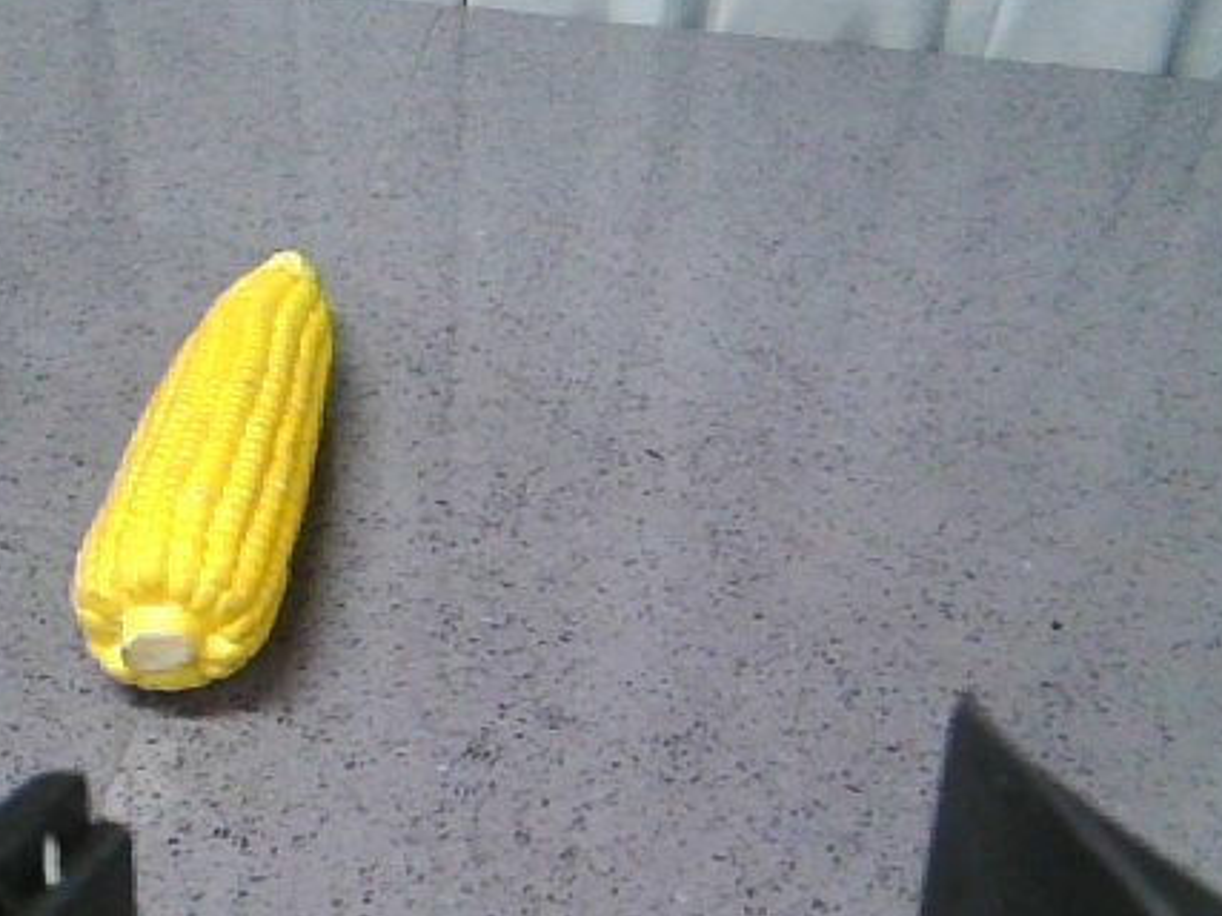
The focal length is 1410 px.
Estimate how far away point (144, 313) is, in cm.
48.9
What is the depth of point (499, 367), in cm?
47.6
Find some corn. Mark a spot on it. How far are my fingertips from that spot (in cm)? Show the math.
Where the fingertips would meet: pixel (531, 863), depth ~ 11.7 cm
Corn: pixel (190, 545), depth ~ 32.8 cm
Forward = object depth - fingertip depth = 32.8 - 11.7 = 21.1 cm
Right of the fingertips ~ -7.4 cm
Down from the fingertips ~ -1.6 cm
Total distance = sqrt(forward**2 + right**2 + down**2) = sqrt(21.1**2 + (-7.4)**2 + (-1.6)**2) = 22.4 cm
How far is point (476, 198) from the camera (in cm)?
56.8
